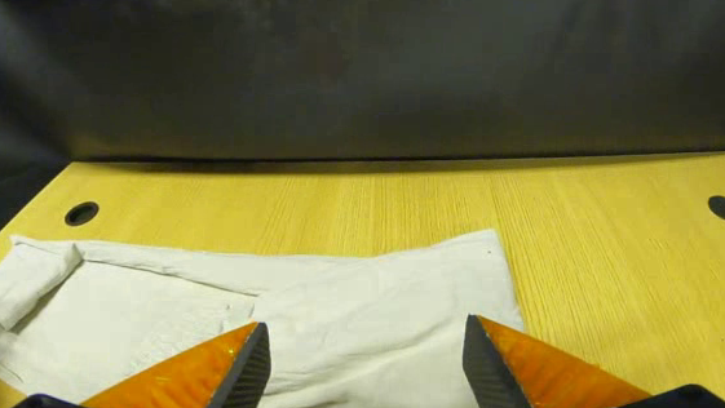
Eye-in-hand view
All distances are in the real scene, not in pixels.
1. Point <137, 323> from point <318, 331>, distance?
It's about 24.7 cm.
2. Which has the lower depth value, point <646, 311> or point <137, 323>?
Point <646, 311> is nearer the lens.
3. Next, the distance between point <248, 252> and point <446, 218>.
Estimated: 23.3 cm.
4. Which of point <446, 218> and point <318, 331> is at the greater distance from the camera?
The farther one is point <446, 218>.
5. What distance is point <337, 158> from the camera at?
That's 56.6 cm.
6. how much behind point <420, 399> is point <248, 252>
My estimate is 21.6 cm.
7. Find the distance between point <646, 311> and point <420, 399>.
It's about 24.2 cm.
